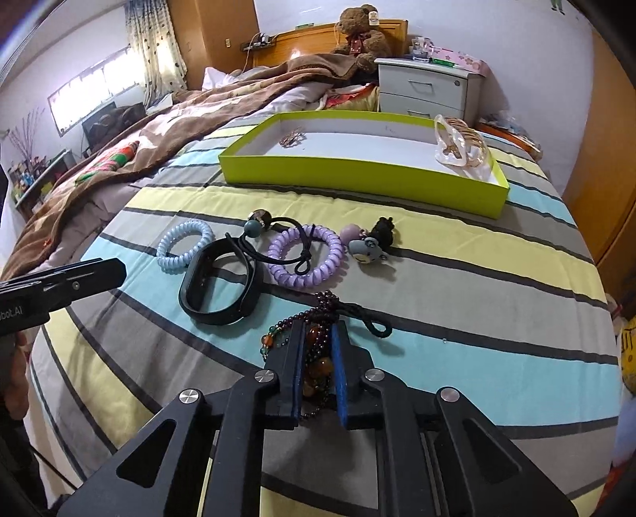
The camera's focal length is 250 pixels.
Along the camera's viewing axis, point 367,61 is 0.78 m out.
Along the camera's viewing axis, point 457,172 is 0.22 m out.
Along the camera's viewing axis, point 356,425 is 0.06 m out.
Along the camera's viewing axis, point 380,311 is 0.13 m out.
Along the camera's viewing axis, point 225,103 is 0.92 m out.
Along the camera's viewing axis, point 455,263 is 0.15 m out.
